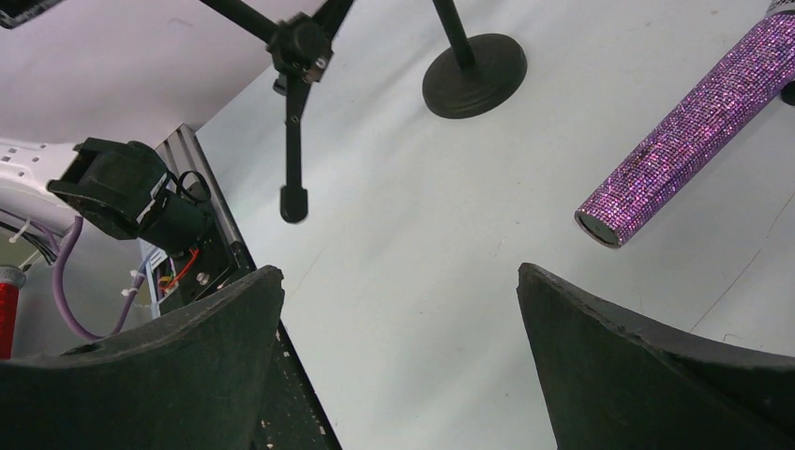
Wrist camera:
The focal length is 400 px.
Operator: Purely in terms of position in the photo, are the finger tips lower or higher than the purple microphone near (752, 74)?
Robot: lower
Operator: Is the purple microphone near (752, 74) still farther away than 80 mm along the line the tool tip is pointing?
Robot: yes
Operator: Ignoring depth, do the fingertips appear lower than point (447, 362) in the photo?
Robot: no
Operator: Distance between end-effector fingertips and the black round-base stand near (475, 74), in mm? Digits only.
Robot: 313
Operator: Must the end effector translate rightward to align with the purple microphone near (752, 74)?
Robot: yes
